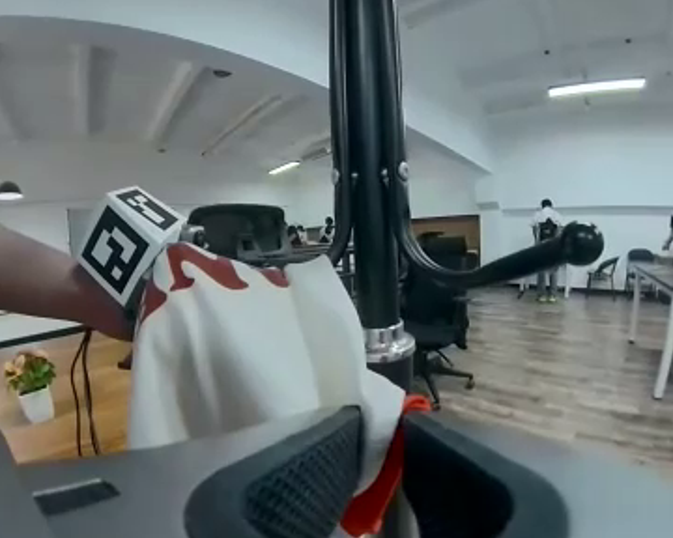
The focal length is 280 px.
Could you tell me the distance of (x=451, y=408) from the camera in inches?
59.51

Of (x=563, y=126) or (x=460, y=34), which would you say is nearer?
(x=460, y=34)

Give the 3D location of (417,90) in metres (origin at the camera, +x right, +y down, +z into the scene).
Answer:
(0.823, -1.945, 2.687)

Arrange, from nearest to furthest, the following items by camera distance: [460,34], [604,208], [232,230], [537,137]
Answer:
1. [232,230]
2. [460,34]
3. [604,208]
4. [537,137]

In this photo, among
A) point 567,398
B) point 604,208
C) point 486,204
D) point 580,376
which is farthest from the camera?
point 486,204

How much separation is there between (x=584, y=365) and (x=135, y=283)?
2.61 m

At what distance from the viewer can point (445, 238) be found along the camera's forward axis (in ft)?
6.86

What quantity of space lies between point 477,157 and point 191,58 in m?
3.89

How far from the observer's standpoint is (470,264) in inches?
73.97

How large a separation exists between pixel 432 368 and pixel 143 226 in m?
1.94

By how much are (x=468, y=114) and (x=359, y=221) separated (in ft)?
14.72

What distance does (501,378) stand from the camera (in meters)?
1.73

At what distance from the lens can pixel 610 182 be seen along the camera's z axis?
2.99 m

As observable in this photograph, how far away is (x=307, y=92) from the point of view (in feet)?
6.32

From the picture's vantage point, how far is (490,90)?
3412 millimetres

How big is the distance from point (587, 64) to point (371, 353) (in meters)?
4.68

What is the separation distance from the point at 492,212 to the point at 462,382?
3.79m

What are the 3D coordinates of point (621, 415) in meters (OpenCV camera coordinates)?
(1.593, 0.848, 1.003)

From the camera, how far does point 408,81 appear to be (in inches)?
101.37

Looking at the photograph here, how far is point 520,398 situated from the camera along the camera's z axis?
1.45 meters

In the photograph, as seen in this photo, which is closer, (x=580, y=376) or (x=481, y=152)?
(x=580, y=376)

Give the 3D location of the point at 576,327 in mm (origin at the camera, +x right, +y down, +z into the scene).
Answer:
(2548, 630, 2337)

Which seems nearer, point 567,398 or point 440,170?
point 567,398
